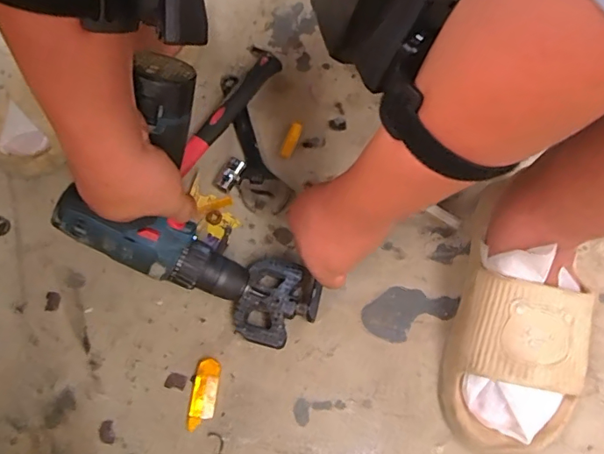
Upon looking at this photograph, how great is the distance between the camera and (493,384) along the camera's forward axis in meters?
0.43

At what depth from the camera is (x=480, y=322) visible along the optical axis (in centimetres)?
45.0

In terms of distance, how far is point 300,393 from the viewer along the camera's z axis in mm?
476

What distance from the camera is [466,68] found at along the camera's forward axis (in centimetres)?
22.5

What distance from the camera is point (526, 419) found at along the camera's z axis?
430 mm

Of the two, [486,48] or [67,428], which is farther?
[67,428]

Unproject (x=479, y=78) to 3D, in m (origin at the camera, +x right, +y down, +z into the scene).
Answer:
(0.078, -0.066, 0.216)

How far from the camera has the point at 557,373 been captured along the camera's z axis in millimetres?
429

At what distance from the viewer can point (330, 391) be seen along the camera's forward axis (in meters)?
0.48

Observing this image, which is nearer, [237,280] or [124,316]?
[237,280]

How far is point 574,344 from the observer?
0.43m

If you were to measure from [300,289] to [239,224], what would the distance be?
104mm

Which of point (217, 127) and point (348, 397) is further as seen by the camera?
point (217, 127)

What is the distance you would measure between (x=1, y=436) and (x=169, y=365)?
0.17 m

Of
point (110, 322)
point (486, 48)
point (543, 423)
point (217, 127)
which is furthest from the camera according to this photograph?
point (217, 127)

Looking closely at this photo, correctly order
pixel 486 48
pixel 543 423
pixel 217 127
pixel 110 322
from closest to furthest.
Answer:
pixel 486 48 → pixel 543 423 → pixel 110 322 → pixel 217 127

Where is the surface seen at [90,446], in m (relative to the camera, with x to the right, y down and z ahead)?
(-0.197, 0.205, 0.458)

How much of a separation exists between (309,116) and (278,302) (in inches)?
9.82

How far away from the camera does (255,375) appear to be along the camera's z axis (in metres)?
0.48

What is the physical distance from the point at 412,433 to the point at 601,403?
0.19 metres

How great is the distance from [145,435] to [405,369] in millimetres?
256

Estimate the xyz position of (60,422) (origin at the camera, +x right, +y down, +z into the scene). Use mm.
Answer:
(-231, 186, 470)

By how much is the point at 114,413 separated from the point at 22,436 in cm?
8.7
